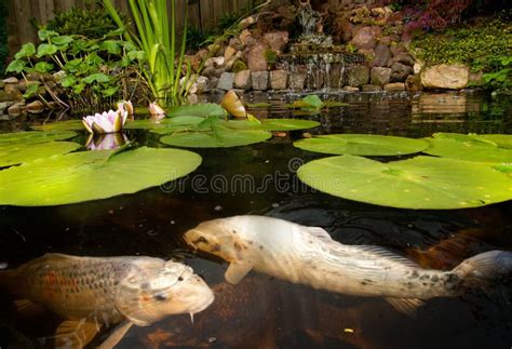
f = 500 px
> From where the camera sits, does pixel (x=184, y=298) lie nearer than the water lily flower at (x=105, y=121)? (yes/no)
yes
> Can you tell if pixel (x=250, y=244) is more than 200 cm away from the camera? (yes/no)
no
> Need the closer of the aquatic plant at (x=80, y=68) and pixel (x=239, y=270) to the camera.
pixel (x=239, y=270)
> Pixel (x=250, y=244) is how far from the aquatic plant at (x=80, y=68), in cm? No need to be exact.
152 cm
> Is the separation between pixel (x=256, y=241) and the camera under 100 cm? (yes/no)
yes
